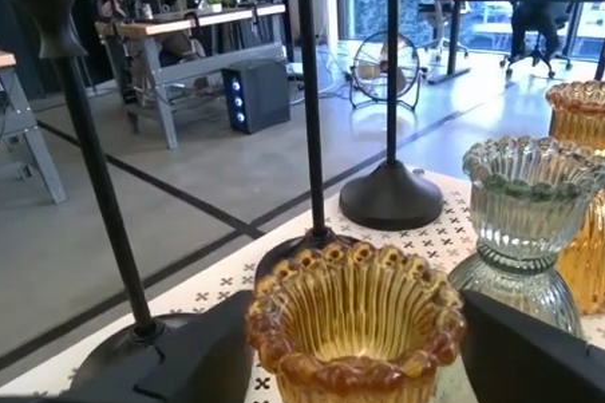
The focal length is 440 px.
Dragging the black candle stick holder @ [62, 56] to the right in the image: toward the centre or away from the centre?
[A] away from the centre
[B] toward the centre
[B]
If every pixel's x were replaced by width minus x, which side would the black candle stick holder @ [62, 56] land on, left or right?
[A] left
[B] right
[B]
